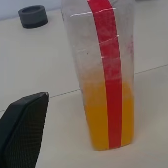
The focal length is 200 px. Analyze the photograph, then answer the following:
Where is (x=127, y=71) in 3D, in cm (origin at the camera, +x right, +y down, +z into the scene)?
(3.1, -0.9, 13.6)

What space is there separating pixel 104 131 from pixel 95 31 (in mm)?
87

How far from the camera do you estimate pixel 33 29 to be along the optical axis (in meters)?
0.472

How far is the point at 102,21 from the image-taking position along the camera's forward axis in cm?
11.6

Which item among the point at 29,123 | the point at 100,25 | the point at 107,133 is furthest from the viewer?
the point at 107,133

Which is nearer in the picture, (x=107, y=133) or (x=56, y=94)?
(x=107, y=133)

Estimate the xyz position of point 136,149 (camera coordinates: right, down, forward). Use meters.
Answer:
(0.049, 0.061, 0.177)

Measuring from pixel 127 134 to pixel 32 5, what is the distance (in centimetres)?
50.4

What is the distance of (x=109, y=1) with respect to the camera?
0.375ft

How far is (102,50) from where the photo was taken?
0.125 m

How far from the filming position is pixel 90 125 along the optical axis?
16.4 centimetres

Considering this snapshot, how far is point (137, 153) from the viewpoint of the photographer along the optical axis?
173 millimetres

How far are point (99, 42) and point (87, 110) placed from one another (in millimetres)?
57

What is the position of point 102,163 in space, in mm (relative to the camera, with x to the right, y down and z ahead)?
(17, 71, 173)

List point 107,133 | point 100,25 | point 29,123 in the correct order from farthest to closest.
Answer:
point 107,133, point 100,25, point 29,123

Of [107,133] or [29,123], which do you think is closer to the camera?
[29,123]

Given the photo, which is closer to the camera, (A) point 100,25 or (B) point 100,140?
(A) point 100,25

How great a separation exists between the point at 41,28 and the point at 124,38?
385 mm

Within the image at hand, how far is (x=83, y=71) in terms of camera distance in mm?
134

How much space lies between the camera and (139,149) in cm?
17.7

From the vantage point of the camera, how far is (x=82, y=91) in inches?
5.71

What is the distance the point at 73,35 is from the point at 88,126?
82mm

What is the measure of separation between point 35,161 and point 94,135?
9.3 centimetres
